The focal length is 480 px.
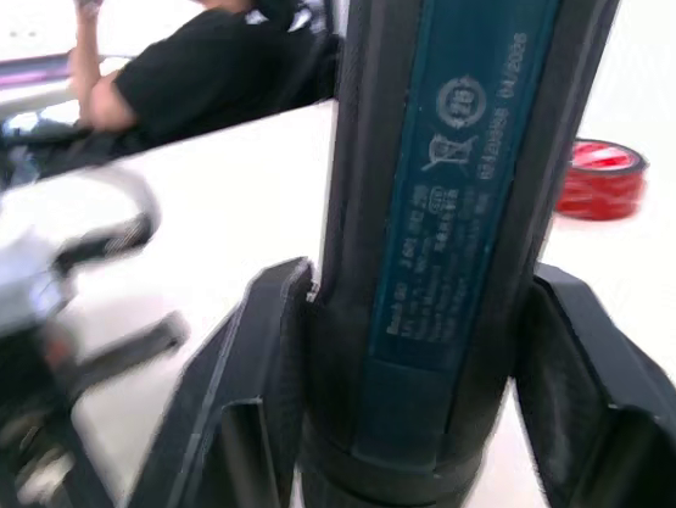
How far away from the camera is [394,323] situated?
0.231 feet

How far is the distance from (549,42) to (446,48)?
0.013m

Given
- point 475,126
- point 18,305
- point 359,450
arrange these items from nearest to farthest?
point 475,126 < point 359,450 < point 18,305

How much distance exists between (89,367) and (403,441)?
5.54 inches

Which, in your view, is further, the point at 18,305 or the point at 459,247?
the point at 18,305

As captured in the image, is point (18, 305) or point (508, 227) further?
point (18, 305)

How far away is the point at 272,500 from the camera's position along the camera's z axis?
0.067 metres

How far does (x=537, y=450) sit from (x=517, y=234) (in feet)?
0.110

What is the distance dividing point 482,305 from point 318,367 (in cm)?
3.1

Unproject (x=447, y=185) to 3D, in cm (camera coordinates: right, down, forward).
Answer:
(1.5, -0.9, 6.2)

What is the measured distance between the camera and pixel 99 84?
94.4 cm

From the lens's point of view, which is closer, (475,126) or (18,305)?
(475,126)

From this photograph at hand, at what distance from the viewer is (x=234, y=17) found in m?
0.881

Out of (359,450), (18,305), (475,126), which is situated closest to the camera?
(475,126)

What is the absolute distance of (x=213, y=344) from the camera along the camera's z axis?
6.8cm

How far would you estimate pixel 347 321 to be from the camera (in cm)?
7.4

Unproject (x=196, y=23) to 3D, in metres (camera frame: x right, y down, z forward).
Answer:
(-0.263, -0.431, 0.894)

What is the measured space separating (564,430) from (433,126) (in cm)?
4.5

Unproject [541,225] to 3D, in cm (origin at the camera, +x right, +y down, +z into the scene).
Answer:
(2.9, -0.4, 6.6)

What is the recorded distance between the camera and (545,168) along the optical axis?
0.203 ft

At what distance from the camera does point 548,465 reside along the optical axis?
2.65 inches

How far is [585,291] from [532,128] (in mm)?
27

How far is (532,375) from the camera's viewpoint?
7.4 centimetres
